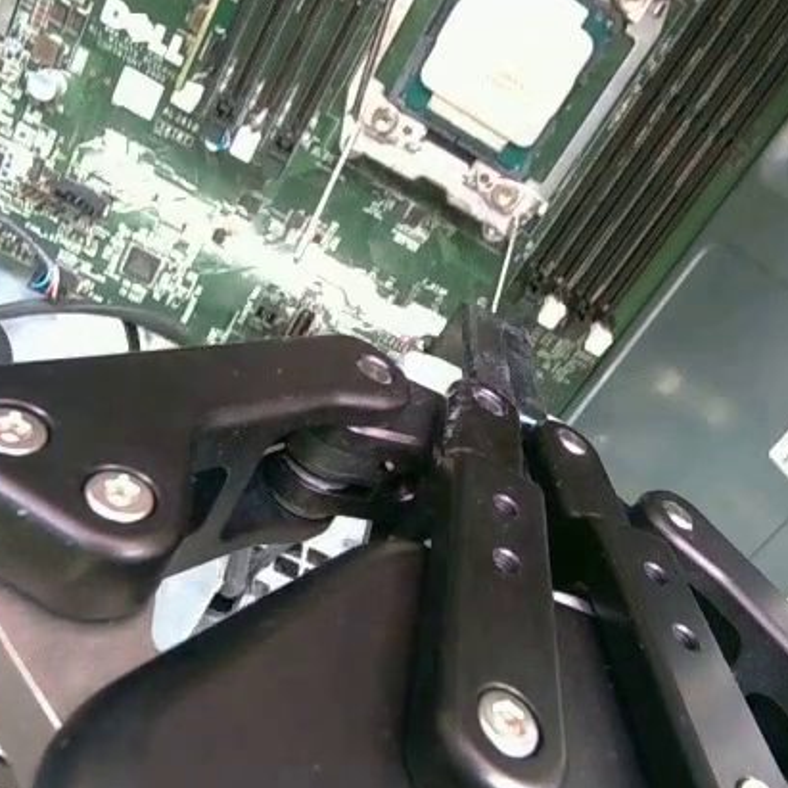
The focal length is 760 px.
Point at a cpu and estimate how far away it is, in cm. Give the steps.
Position in the image: (509, 46)
Edge pixels: (447, 17), (568, 92)
Span in the image = √((568 − 447)² + (92 − 17)²) = 142 px
Real span ≈ 4.4 cm
Distance = focal length × real span / span in the image = 760 × 4.4 / 142 = 23.5 cm
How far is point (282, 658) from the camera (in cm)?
6.6
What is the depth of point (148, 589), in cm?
7.0
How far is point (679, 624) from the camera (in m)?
0.087
